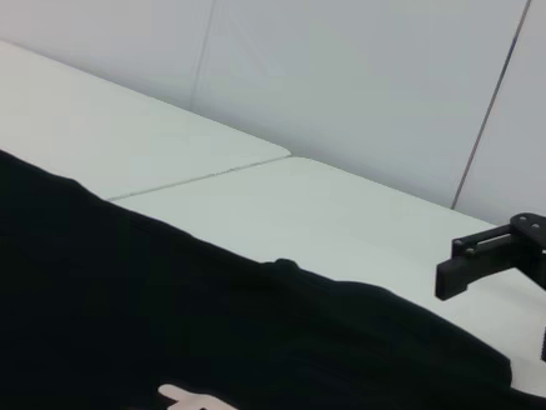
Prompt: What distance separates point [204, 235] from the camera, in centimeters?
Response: 58.7 centimeters

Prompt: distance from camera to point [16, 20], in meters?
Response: 1.053 meters

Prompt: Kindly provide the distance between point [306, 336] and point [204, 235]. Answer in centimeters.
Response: 15.8 centimeters

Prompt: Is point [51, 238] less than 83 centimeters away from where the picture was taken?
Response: Yes

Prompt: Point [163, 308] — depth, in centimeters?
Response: 45.1 centimeters

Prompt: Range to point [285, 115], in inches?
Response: 35.8 inches

